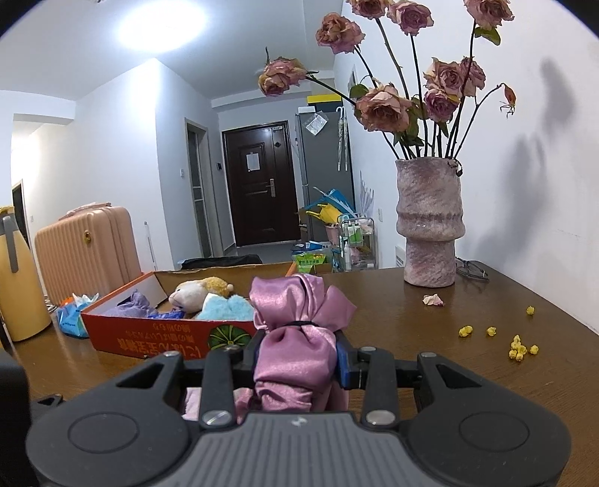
Quick one: depth of the pink suitcase at (86, 247)? Roughly is fine.
The scene depth at the pink suitcase at (86, 247) is 50 cm.
Quick one: depth of the point at (208, 154)? Roughly is fine.
The scene depth at the point at (208, 154) is 381 cm.
Quick one: depth of the pink satin scrunchie at (296, 337)? Roughly is fine.
The scene depth at the pink satin scrunchie at (296, 337) is 12 cm.
